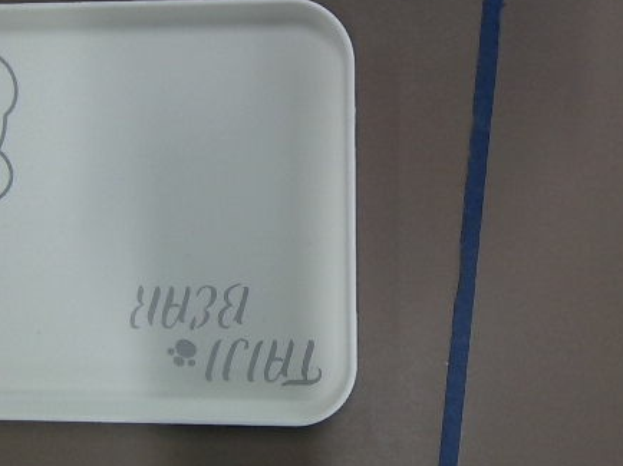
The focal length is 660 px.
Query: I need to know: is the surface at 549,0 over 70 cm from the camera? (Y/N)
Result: N
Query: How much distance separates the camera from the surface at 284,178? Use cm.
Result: 35 cm
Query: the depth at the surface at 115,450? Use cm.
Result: 38 cm
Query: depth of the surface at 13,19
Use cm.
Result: 36 cm
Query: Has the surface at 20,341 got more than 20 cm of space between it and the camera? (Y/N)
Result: Y
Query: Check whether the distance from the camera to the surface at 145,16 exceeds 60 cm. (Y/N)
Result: N
